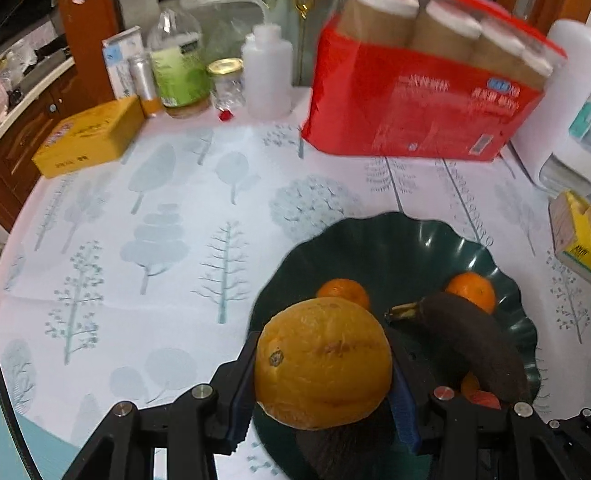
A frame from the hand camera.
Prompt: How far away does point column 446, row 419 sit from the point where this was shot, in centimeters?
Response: Estimated at 5.5 centimeters.

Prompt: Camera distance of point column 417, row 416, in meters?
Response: The camera is 0.060 meters from point column 417, row 416.

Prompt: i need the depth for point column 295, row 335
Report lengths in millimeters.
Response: Point column 295, row 335 sits about 84 millimeters away.

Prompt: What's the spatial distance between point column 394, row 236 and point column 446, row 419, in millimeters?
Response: Best guess: 183 millimeters.

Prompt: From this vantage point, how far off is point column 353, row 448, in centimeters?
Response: 11.3 centimeters or so.

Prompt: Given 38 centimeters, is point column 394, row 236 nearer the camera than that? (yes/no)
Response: Yes.

